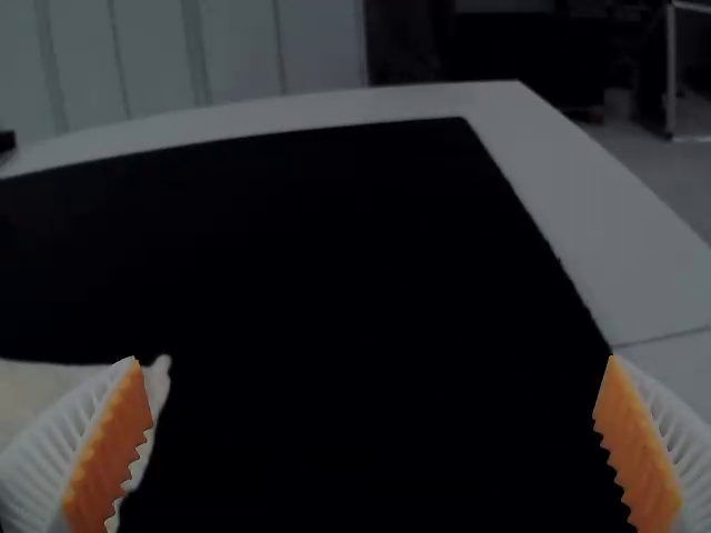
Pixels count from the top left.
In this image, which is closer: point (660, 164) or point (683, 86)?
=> Point (660, 164).
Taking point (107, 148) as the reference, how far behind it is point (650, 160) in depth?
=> Something like 1.74 m.
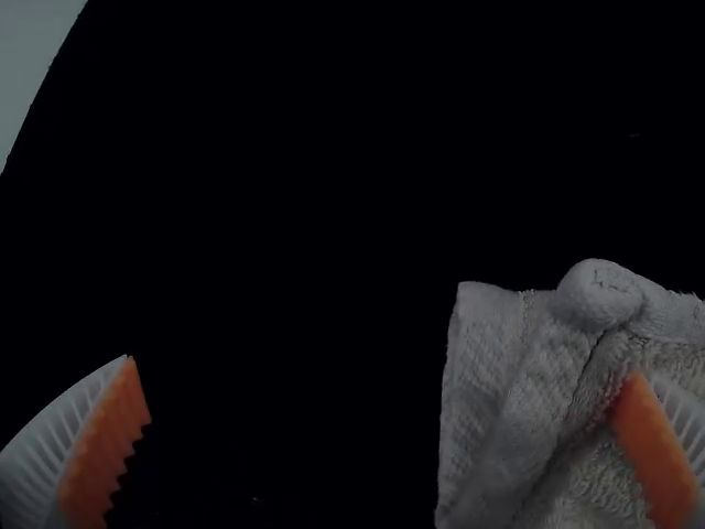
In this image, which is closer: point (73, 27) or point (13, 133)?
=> Point (13, 133).
